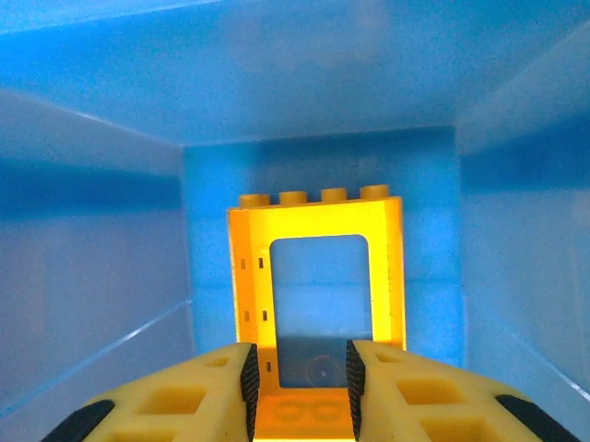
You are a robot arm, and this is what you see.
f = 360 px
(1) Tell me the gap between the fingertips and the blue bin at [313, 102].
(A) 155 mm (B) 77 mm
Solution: (B)
